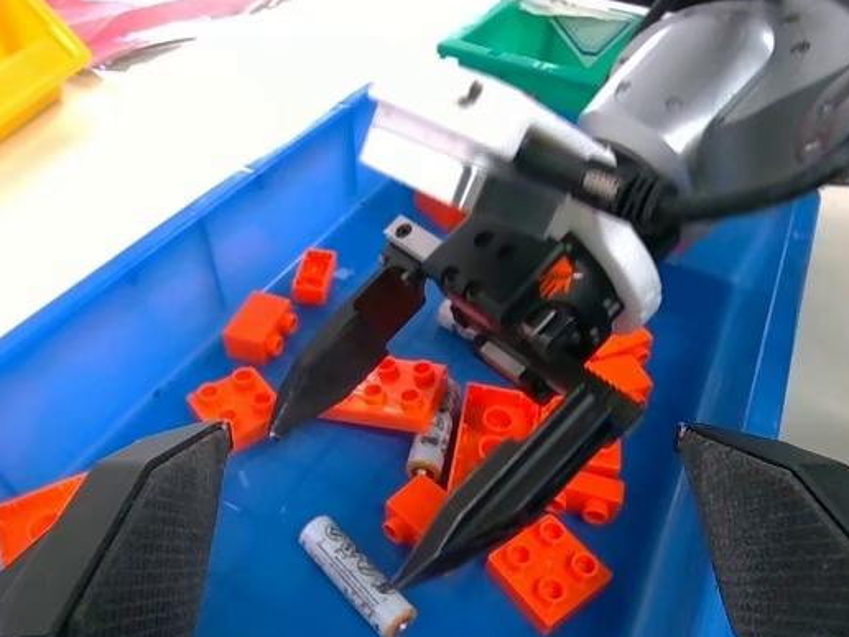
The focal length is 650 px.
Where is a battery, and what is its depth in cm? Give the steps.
Location: (364, 585)
Edges: (308, 525), (404, 630)
Size in the image = √((404 - 308)² + (630 - 525)²) = 142 px
Actual size ≈ 4.7 cm
Depth = focal length · actual size / size in the image = 650 · 4.7 / 142 = 21.5 cm
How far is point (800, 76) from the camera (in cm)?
15.4
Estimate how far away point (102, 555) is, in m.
0.06
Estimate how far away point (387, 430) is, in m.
0.26
